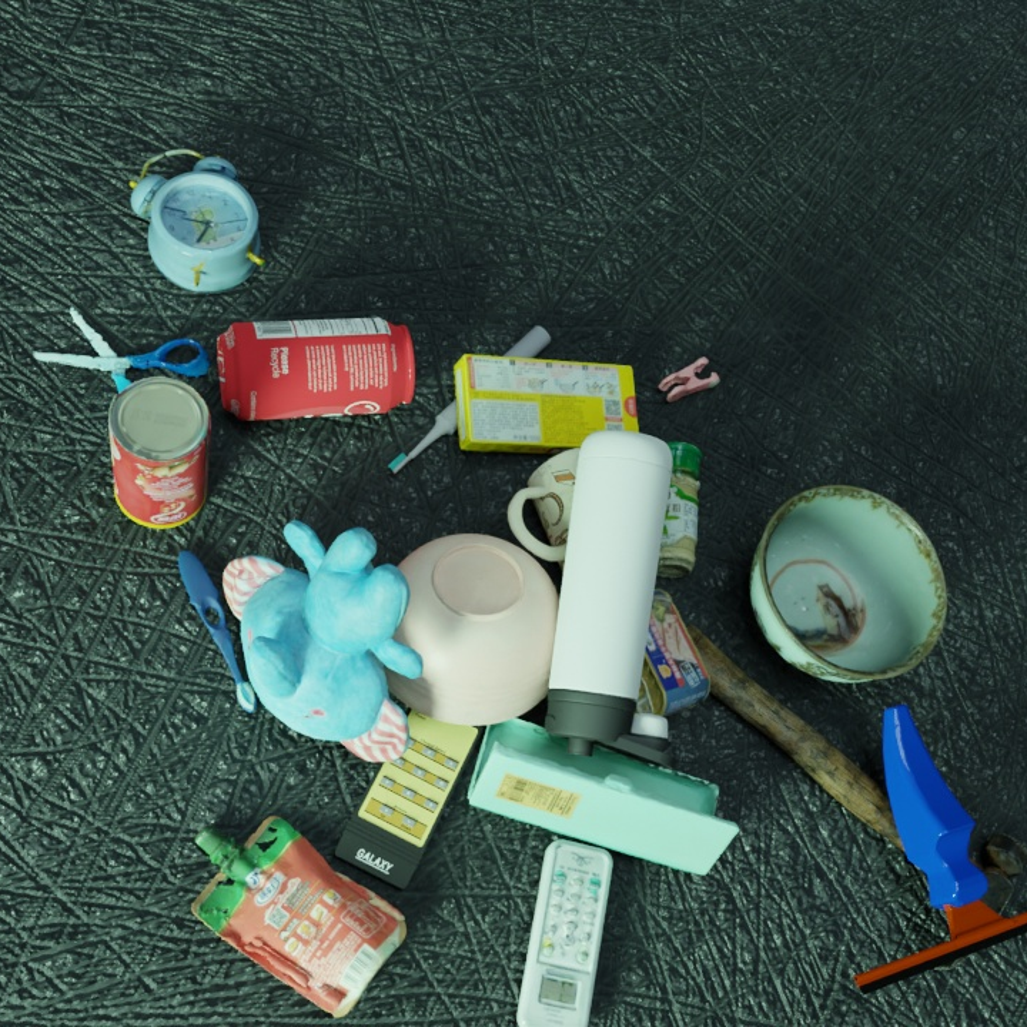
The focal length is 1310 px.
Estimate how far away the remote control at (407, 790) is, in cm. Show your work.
Edge pixels: (438, 720), (368, 873)
Physical span parallel to the image plane ≈ 12.1 cm
Span in the image = √((438 − 368)² + (873 − 720)²) = 168 px
Depth = focal length × physical span ÷ span in the image = 1310 × 12.1 ÷ 168 = 94.4 cm
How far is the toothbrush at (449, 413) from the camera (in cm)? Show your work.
Edge pixels: (391, 472), (547, 330)
Physical span parallel to the image plane ≈ 17.3 cm
Span in the image = √((547 − 391)² + (472 − 330)²) = 211 px
Depth = focal length × physical span ÷ span in the image = 1310 × 17.3 ÷ 211 = 107.4 cm
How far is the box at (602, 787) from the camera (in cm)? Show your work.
Edge pixels: (477, 756), (732, 841)
Physical span parallel to the image plane ≈ 19.3 cm
Span in the image = √((732 − 477)² + (841 − 756)²) = 269 px
Depth = focal length × physical span ÷ span in the image = 1310 × 19.3 ÷ 269 = 94.0 cm
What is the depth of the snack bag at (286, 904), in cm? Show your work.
Edge pixels: (197, 834), (375, 975)
Physical span parallel to the image plane ≈ 15.3 cm
Span in the image = √((375 − 197)² + (975 − 834)²) = 227 px
Depth = focal length × physical span ÷ span in the image = 1310 × 15.3 ÷ 227 = 88.3 cm
